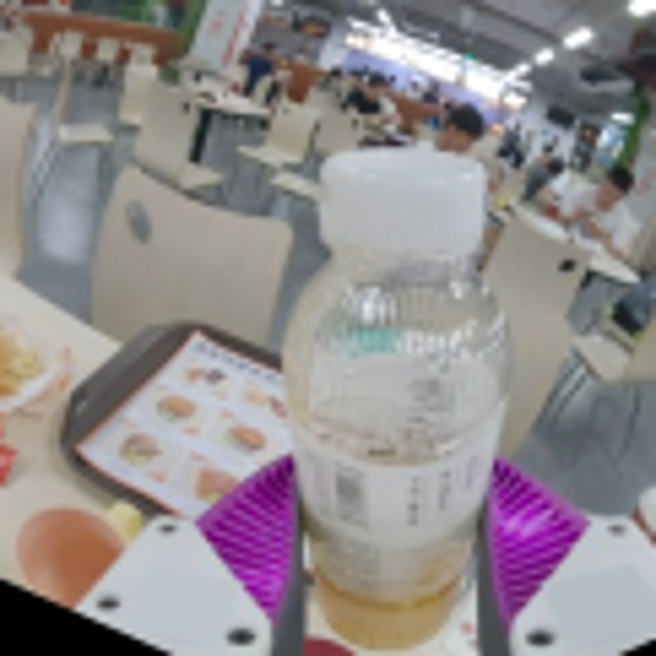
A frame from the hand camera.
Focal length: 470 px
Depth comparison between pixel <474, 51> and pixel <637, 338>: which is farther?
pixel <474, 51>

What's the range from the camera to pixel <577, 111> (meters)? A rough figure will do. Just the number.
6.5

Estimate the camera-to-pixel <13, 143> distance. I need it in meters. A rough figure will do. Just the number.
0.9

